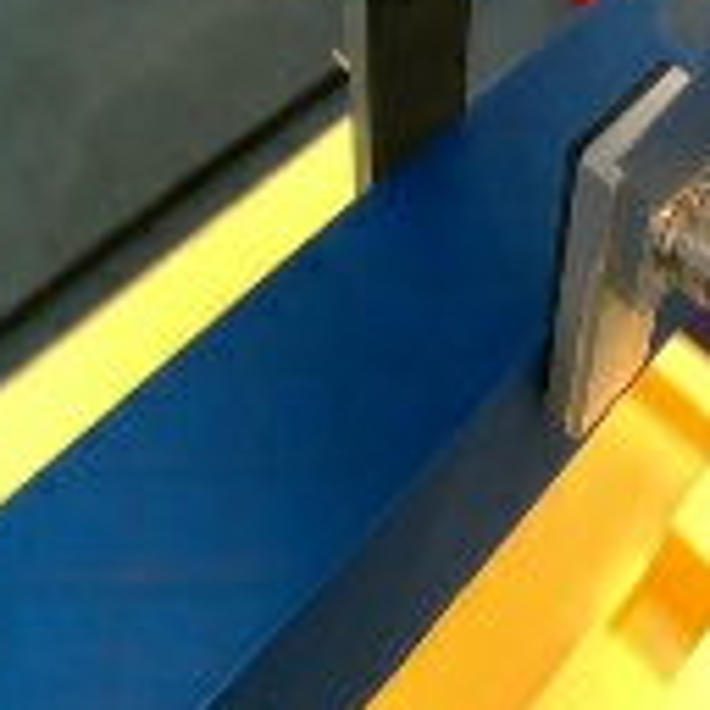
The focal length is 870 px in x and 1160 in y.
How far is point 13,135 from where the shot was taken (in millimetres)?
372

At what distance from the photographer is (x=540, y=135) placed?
151mm

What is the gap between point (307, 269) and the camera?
13.7cm

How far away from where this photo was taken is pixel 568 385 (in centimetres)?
12.2

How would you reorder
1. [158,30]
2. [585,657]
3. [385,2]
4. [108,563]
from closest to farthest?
[108,563] → [385,2] → [585,657] → [158,30]

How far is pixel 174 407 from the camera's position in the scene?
0.123 m

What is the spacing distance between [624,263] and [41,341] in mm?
306

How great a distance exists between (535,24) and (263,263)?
233mm

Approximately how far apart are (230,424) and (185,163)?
29.8 cm

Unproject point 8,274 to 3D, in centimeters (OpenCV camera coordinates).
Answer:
(-13.9, -2.4, 36.9)

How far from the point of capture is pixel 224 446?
0.119m

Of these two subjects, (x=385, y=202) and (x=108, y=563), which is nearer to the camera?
(x=108, y=563)

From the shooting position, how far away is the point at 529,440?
0.138 meters

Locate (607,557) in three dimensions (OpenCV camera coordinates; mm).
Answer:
(73, 44, 245)

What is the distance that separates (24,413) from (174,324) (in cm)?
5.0

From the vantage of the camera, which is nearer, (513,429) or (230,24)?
(513,429)

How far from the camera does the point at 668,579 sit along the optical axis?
9.60 inches

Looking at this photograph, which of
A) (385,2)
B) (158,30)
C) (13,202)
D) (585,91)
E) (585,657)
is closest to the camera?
(385,2)

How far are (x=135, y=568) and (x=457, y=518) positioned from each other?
4.8 centimetres

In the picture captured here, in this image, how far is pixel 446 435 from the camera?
0.120 metres

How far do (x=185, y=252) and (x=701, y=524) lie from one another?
0.182 metres

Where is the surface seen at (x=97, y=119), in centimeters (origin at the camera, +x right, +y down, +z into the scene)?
(-10.8, -7.4, 38.7)
